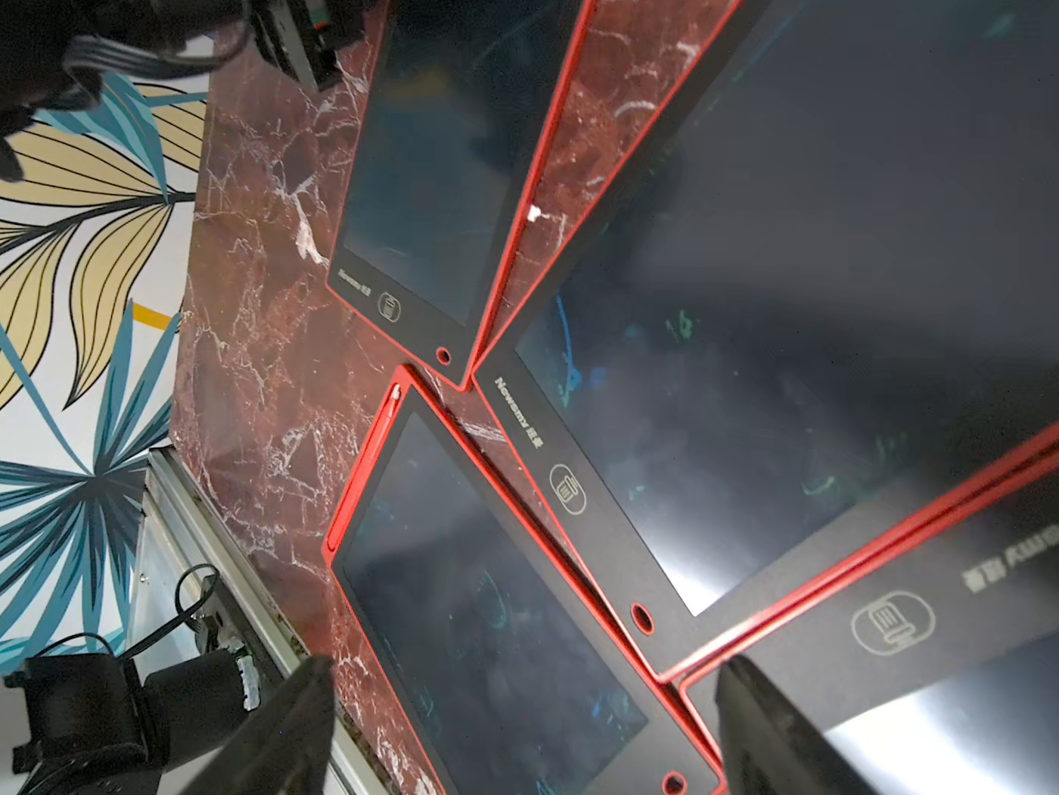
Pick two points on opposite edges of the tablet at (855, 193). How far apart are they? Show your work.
Physical size: about 14.5 cm
Edge pixels: (739, 6), (1021, 458)
Size in pixels = sqrt((1021 - 739)^2 + (458 - 6)^2) = 533 px
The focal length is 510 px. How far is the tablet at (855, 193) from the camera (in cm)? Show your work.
Distance = focal length * physical size / size in pixels = 510 * 14.5 / 533 = 13.9 cm
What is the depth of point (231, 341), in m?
0.435
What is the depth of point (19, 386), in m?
0.483
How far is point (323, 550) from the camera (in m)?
0.335
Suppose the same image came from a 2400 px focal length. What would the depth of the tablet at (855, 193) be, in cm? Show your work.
Distance = focal length * physical size / size in pixels = 2400 * 14.5 / 533 = 65.3 cm
